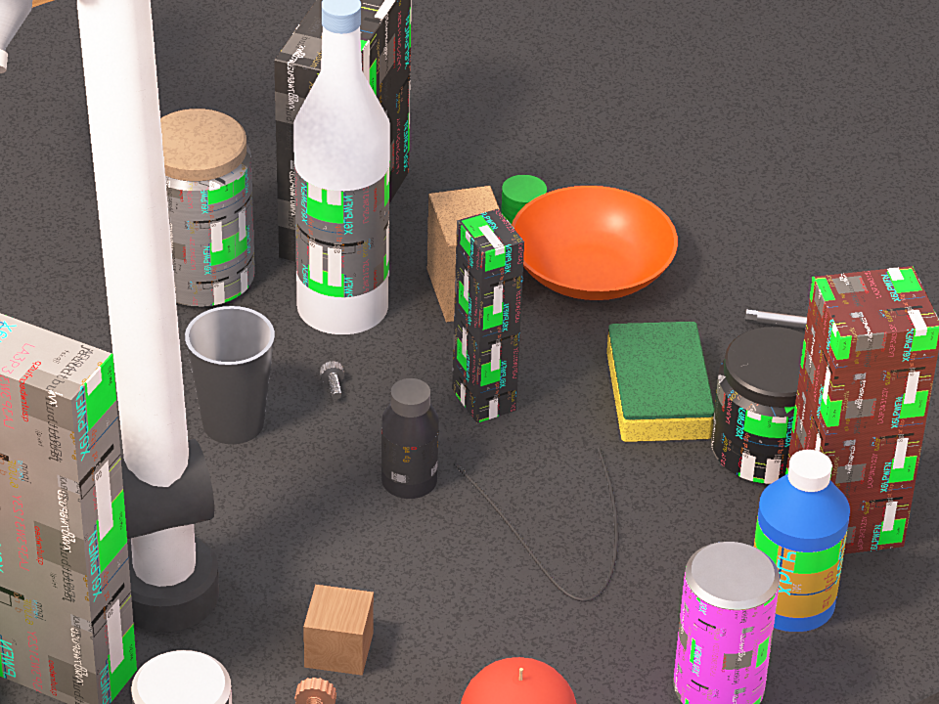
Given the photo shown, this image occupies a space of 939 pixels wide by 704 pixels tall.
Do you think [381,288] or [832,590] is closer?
[832,590]

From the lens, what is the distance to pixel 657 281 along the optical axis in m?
2.42

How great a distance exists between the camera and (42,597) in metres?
1.98

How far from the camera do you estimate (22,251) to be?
243.0cm

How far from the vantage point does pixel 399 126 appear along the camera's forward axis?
8.079ft

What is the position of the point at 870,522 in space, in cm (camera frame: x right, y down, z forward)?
(30.2, 12.9, 216.4)

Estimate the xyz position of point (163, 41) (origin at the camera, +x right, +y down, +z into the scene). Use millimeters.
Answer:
(-284, -289, 2666)

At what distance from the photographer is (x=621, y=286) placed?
2.36m

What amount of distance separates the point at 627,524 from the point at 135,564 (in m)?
0.38

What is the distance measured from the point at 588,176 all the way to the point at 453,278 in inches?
9.38

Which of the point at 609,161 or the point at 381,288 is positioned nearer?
the point at 381,288

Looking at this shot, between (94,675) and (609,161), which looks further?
(609,161)

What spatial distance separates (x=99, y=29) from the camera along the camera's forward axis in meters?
1.81

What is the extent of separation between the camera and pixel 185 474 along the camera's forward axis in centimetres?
203.4

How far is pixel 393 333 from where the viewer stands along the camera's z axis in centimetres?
236.2

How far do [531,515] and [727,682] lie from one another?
0.824 feet

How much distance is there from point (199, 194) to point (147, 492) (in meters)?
0.35

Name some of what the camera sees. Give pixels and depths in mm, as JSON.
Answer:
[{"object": "can", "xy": [726, 625], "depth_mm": 1984}, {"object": "bowl", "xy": [595, 242], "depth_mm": 2453}]
